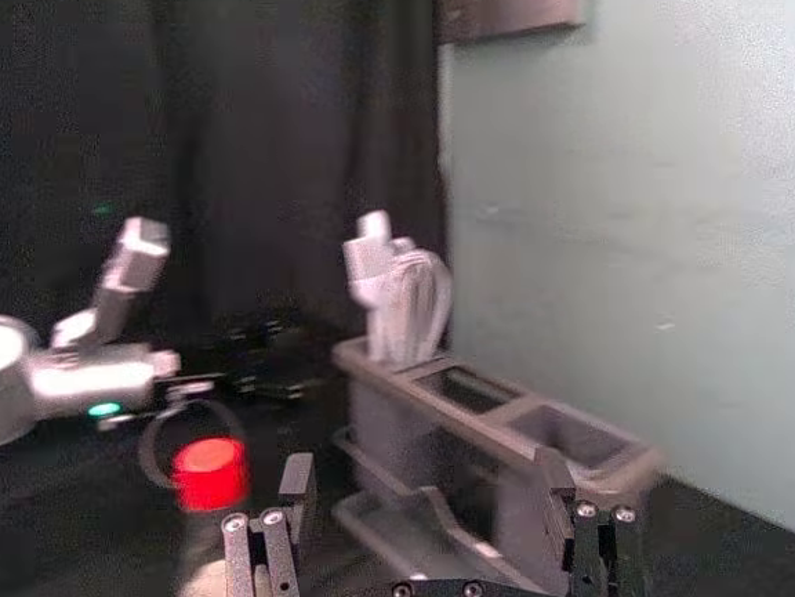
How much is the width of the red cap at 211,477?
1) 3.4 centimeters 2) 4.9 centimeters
1)

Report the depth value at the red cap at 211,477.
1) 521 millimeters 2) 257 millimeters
2)

